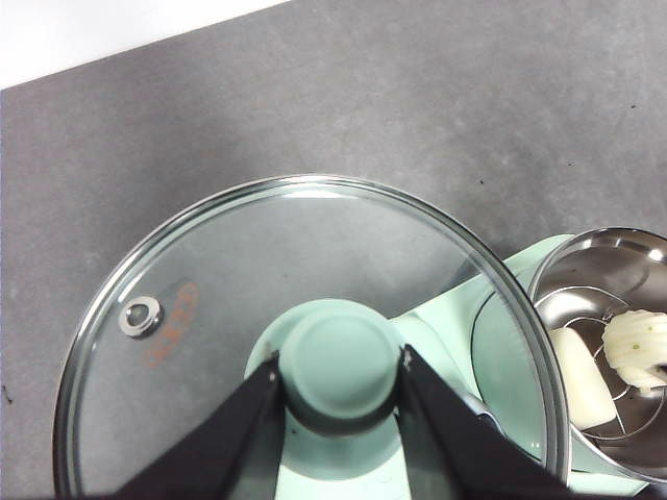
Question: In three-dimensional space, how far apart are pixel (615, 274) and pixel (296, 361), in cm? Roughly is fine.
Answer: 33

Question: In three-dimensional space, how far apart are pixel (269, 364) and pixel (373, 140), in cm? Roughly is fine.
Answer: 41

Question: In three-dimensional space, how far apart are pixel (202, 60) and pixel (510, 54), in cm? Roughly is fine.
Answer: 34

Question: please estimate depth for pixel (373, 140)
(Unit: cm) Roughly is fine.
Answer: 49

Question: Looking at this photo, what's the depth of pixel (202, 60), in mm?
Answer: 496

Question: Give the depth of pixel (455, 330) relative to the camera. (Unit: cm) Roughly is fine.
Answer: 37

